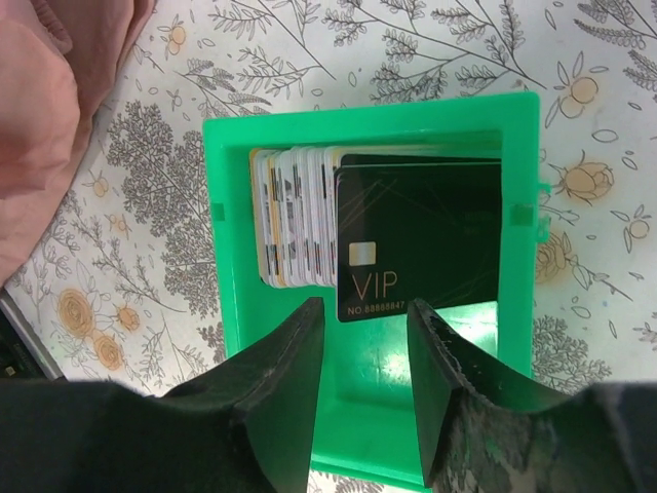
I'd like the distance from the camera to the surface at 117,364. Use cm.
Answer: ~34.2 cm
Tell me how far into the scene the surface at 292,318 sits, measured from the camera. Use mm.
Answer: ~121 mm
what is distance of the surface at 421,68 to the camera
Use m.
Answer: ~0.206 m
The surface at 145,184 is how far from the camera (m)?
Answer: ~0.297 m
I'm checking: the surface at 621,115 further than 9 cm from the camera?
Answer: yes
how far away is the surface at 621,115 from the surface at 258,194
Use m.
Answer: ~0.153 m
